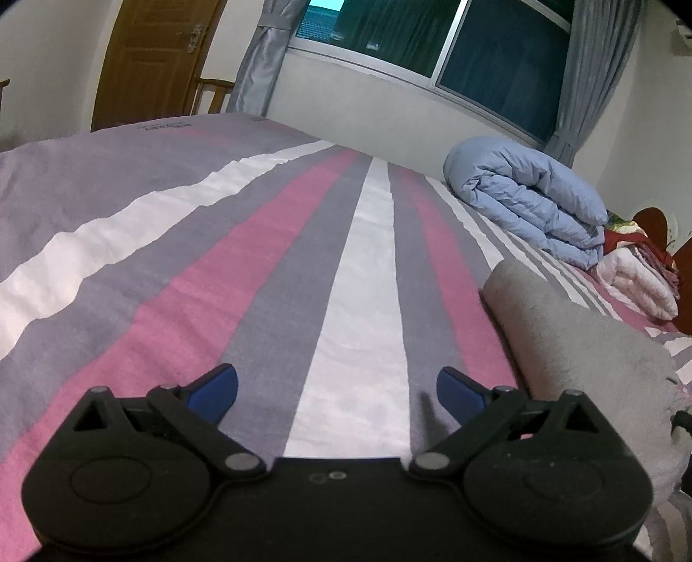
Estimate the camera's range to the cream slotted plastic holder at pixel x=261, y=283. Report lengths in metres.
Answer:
Can't see any cream slotted plastic holder
From where this photo was taken, how far away is the striped bed at pixel x=260, y=268 (metres)?
Answer:
0.221 meters
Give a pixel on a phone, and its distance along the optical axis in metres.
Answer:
Can't see any phone
